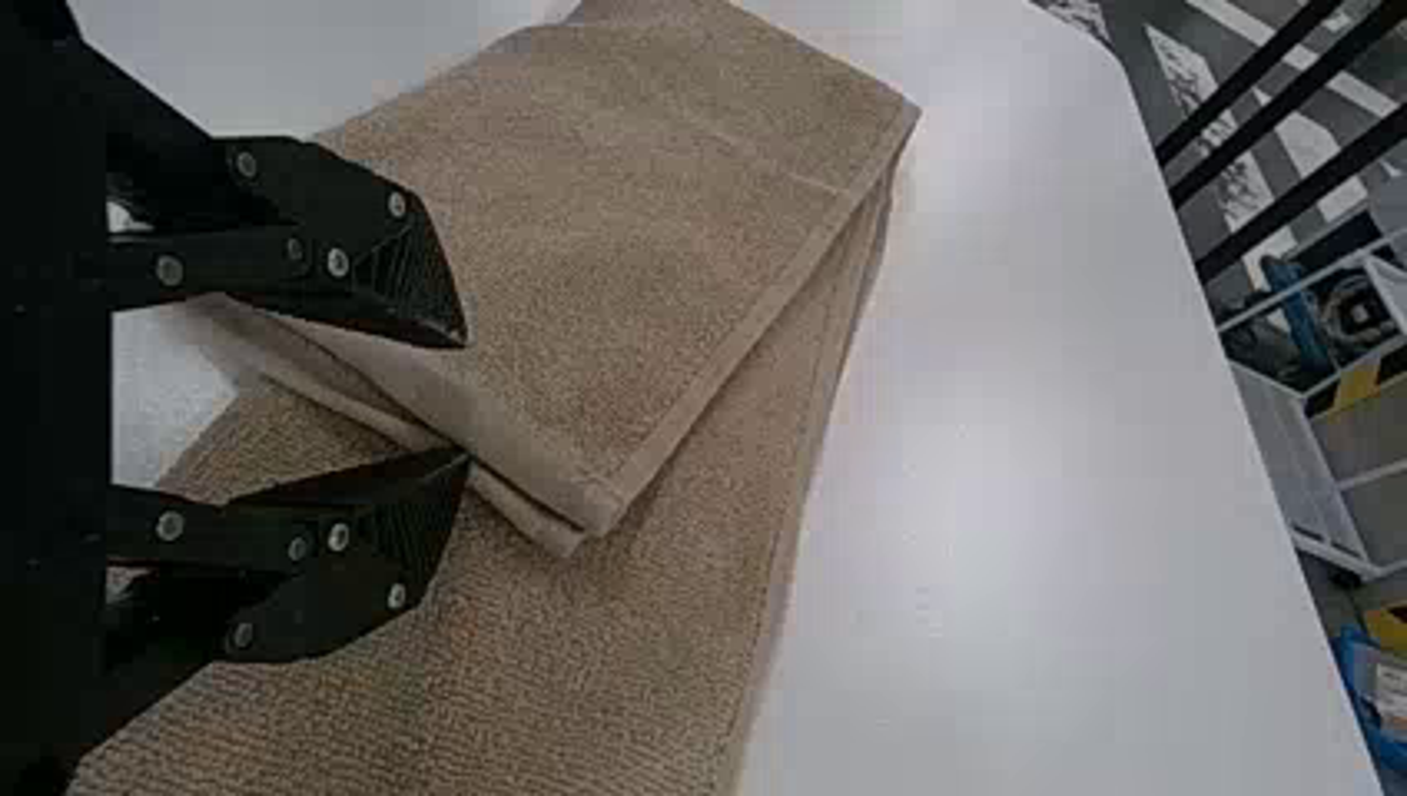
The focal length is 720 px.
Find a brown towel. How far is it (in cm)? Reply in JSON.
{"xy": [648, 157], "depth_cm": 30.7}
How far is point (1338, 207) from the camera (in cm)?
296.5
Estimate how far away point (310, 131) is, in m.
0.260
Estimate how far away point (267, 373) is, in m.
0.202
